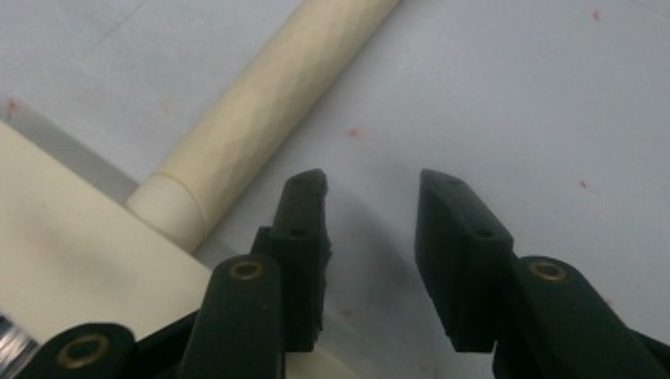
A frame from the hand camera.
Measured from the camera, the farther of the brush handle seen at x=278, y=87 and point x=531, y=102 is point x=531, y=102.
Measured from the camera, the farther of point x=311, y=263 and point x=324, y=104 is point x=324, y=104.
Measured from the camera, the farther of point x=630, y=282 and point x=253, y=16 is point x=253, y=16.
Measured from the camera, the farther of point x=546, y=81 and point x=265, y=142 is point x=546, y=81.
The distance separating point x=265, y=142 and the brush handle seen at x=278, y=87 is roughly 16mm.
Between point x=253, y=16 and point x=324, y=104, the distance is 42mm.
